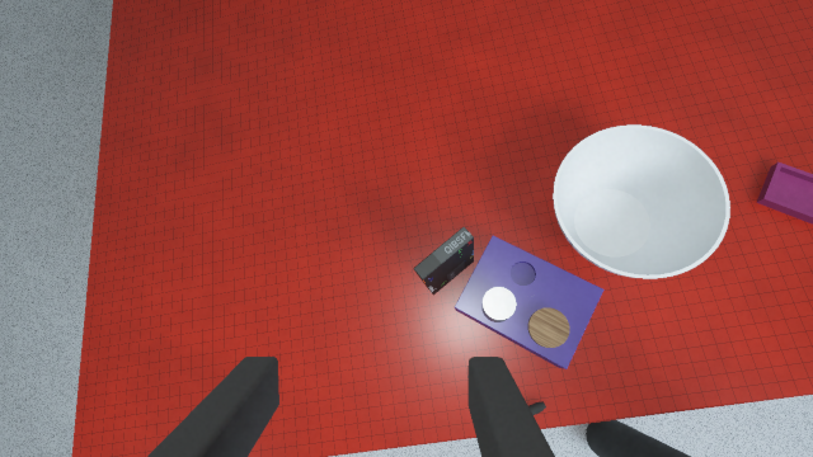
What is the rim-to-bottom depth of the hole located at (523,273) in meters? 0.007 m
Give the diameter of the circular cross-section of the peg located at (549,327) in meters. 0.038 m
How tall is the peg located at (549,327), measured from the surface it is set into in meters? 0.009 m
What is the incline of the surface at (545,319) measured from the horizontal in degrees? 0 deg
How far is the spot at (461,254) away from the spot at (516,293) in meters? 0.077 m
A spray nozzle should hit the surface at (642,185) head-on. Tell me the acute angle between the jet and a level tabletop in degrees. 29 deg
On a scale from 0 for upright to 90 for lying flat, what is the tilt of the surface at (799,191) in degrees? 90 deg
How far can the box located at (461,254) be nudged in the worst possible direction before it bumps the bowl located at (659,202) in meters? 0.084 m
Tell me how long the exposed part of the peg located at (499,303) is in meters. 0.040 m
